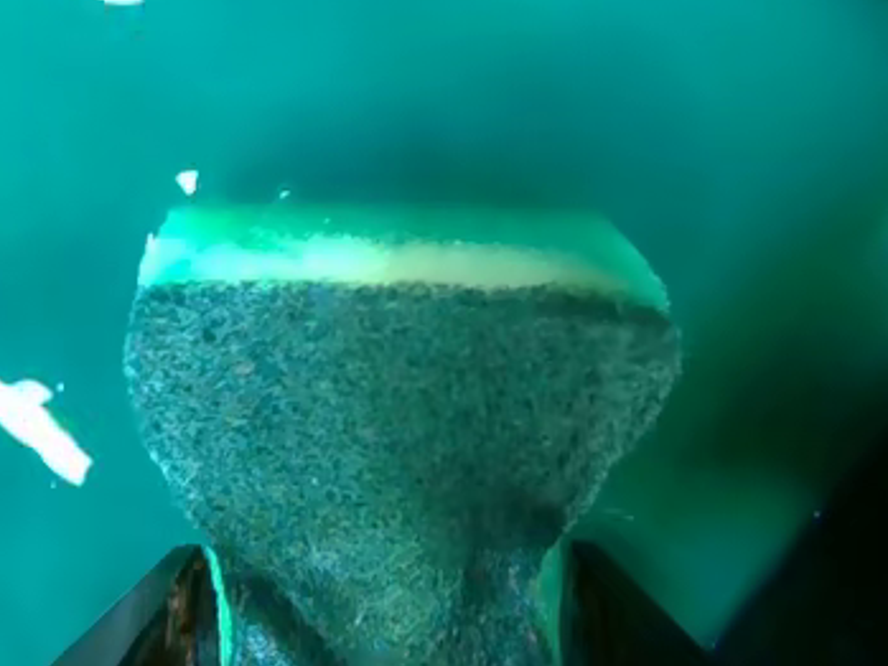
> how far left or right do the fingers have to go to be in line with the soft sponge @ (x=405, y=423)
Report lengths in inches.
Right: 0.1 inches
> Which vertical adjustment, up or down in the camera picture, aims the jaws straight at the dark green tray @ (x=645, y=44)?
Up
> The dark green tray @ (x=645, y=44), left of the hand or right of it?
Right
> After a 0.6 inches push forward along its pointing axis, is the end effector still shy of the dark green tray @ (x=645, y=44)? Yes or no?
Yes
> Tell me whether the hand should shift up or down, as the wrist camera sees it, to point at the soft sponge @ (x=405, y=423).
Up
